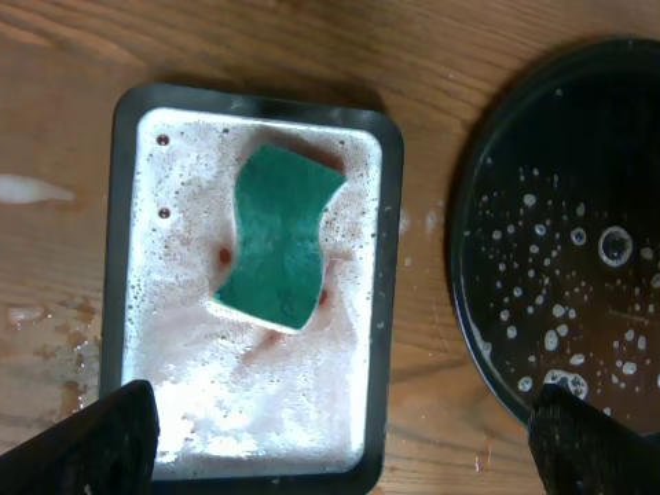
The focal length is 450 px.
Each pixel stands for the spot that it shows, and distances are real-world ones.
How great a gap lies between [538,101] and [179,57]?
0.283 meters

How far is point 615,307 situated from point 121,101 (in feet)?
1.390

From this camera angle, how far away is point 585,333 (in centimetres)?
37.7

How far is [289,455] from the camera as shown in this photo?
1.061ft

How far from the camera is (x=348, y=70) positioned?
13.49 inches

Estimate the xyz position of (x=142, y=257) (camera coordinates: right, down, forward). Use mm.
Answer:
(-127, 7, 306)

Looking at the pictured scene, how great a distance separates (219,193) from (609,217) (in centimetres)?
32.8

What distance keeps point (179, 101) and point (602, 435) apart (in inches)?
11.93

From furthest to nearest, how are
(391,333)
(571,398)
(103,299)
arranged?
(391,333)
(103,299)
(571,398)

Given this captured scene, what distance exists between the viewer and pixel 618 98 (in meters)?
0.378

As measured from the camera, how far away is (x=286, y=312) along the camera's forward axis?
0.304m

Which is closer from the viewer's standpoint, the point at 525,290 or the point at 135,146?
the point at 135,146

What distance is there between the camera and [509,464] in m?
0.374

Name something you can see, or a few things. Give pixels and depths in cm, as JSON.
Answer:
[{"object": "grey tray", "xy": [121, 275], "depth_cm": 29.9}, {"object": "sponge", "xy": [275, 237], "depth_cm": 30.3}]

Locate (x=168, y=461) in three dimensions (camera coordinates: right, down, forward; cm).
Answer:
(-11.1, 14.8, 31.0)

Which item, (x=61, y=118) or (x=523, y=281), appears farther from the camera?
(x=523, y=281)

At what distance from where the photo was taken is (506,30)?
0.367 meters

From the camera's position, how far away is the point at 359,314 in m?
0.333
